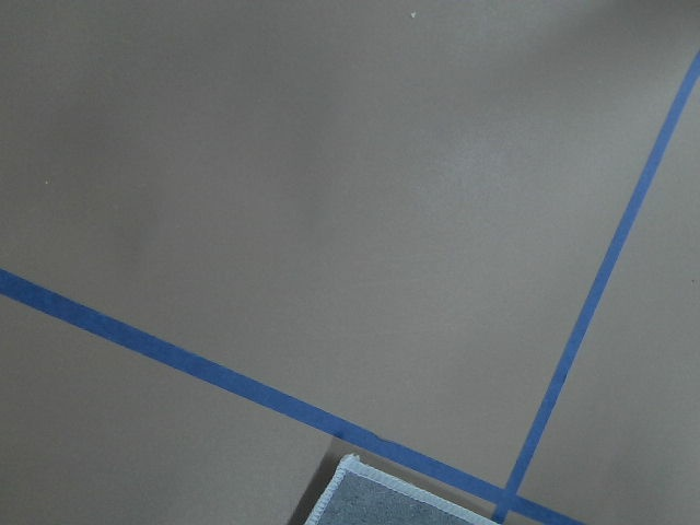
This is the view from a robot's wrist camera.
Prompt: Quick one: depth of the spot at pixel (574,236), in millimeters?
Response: 316 millimeters.

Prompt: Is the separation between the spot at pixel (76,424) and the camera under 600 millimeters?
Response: Yes.

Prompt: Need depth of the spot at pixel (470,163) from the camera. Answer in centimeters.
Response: 29.0 centimeters.

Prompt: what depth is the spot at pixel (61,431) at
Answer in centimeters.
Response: 23.4 centimeters.

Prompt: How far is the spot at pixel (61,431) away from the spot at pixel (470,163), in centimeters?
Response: 25.0 centimeters.

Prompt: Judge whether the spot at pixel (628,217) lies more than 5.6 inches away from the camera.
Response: Yes.

